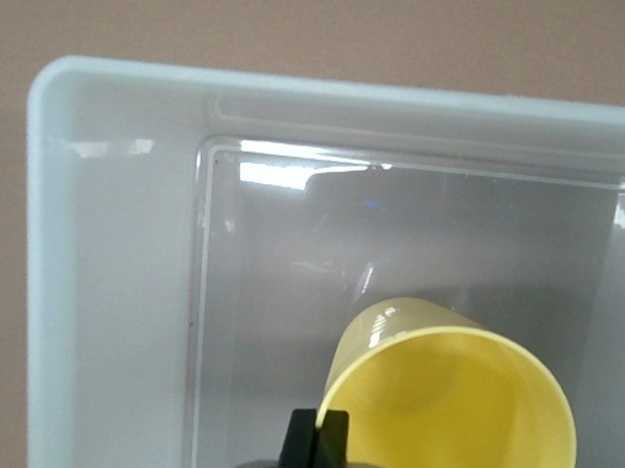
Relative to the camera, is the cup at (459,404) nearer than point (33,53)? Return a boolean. True
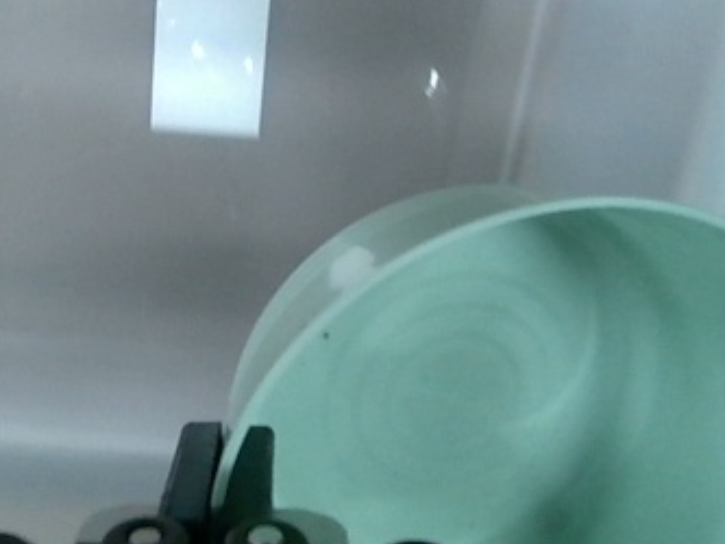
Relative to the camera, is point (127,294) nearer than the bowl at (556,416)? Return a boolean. False
